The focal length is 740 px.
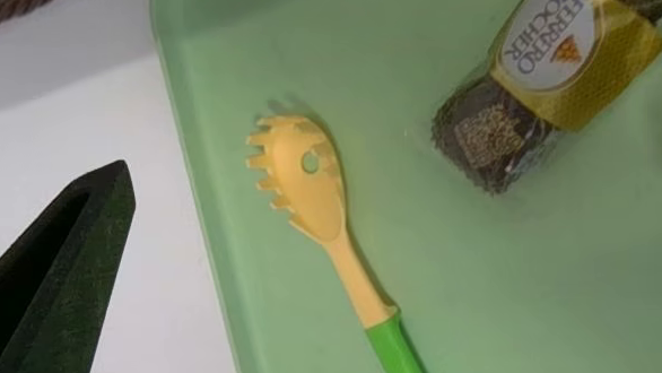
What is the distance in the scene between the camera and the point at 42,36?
1.338 ft

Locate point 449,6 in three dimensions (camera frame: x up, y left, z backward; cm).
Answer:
(6.9, -4.5, -28.4)

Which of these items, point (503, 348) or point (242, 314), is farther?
point (242, 314)

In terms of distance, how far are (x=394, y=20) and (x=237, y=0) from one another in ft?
0.260

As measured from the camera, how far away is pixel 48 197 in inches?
16.84

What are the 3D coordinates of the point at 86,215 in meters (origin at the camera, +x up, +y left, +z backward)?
(-0.004, 0.034, -0.104)

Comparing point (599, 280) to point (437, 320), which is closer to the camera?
point (599, 280)

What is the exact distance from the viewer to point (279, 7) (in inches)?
12.75

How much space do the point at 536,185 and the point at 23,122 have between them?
300 millimetres

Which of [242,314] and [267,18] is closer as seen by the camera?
[267,18]

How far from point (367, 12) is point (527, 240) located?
11.2 cm

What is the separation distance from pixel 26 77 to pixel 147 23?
100mm

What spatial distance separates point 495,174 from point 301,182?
0.096 m

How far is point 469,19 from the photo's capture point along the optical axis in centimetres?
28.0

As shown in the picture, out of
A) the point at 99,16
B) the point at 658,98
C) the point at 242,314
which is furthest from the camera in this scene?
the point at 99,16

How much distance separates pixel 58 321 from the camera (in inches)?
3.49

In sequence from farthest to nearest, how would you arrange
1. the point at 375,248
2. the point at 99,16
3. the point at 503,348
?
1. the point at 99,16
2. the point at 375,248
3. the point at 503,348

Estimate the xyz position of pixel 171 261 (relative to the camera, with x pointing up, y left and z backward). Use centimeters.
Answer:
(-4.0, 8.4, -38.5)

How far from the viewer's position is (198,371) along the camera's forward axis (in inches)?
15.33

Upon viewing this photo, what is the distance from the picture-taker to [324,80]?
318 mm

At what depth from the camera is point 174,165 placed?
0.373m

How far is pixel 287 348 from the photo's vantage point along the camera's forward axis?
1.158 feet

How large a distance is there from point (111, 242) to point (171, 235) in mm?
276
